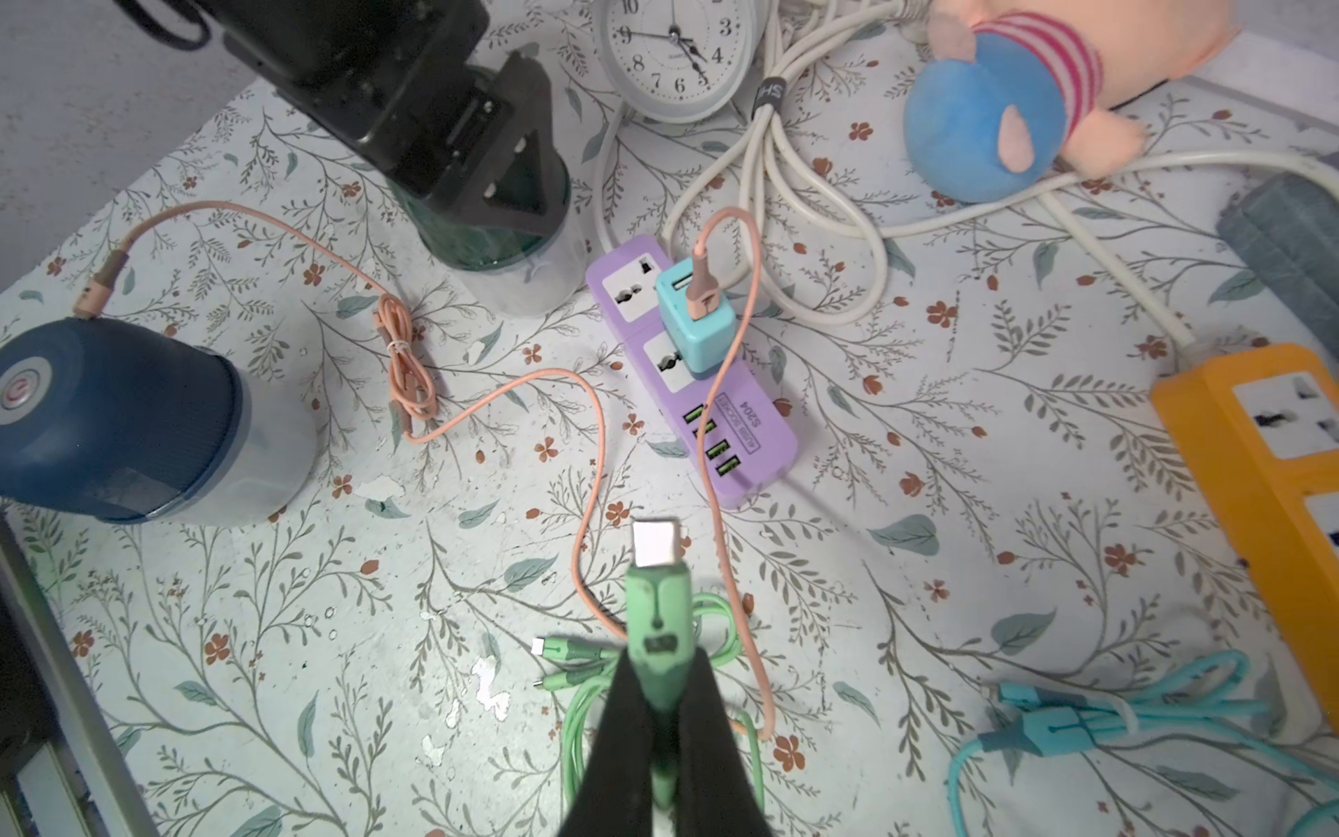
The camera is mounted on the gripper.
Quick one: depth of the green USB plug?
Answer: 7.6 centimetres
What gripper opening do I need for the green USB plug?
Answer: 1.1 centimetres
